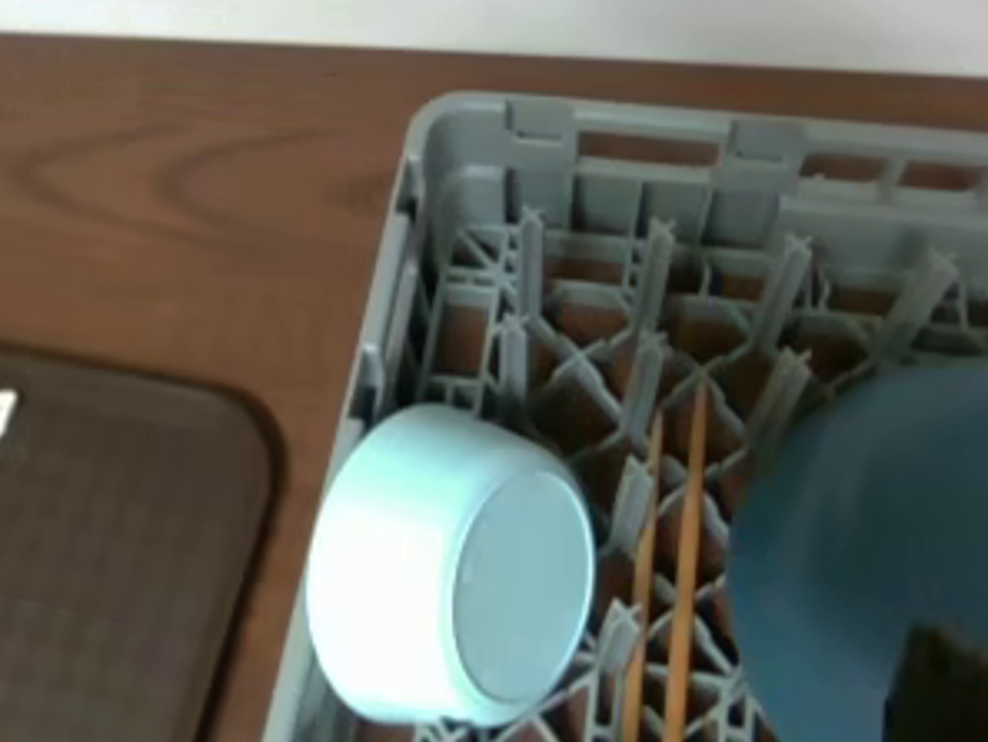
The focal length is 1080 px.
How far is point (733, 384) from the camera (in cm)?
49.1
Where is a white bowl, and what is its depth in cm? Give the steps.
Pixel: (450, 567)
Edges: (445, 716), (455, 410)
Span in the image = √((455 − 445)² + (716 − 410)²) = 306 px
Physical span ≈ 10.6 cm
Distance from the camera = focal length × physical span / span in the image = 1080 × 10.6 / 306 = 37.4 cm
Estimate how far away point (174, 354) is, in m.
0.553
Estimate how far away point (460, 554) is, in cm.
35.5
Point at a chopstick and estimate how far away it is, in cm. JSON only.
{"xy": [650, 534], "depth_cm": 45.2}
